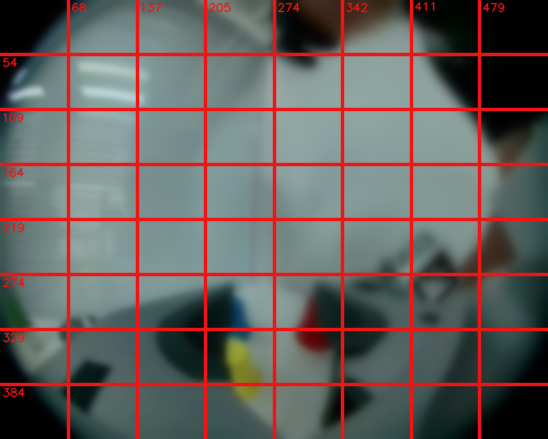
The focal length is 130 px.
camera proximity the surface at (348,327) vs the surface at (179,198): surface at (348,327)
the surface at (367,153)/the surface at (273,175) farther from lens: surface at (273,175)
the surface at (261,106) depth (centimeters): 58
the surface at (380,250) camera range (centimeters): 36
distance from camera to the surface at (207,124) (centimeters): 39
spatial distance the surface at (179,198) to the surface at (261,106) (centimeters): 65
